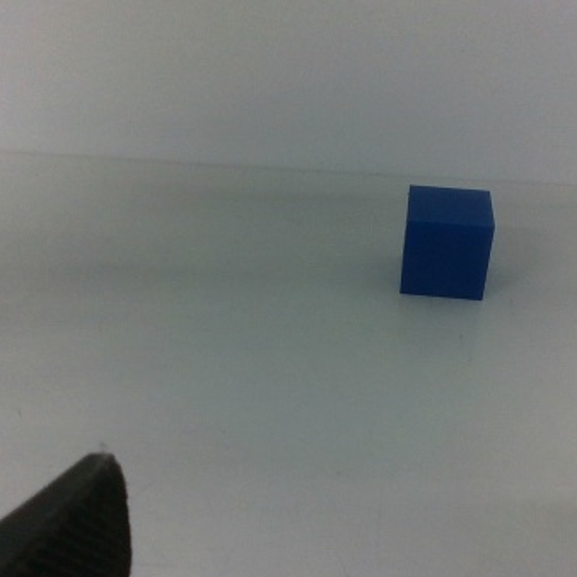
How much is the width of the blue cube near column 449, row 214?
5.0 centimetres
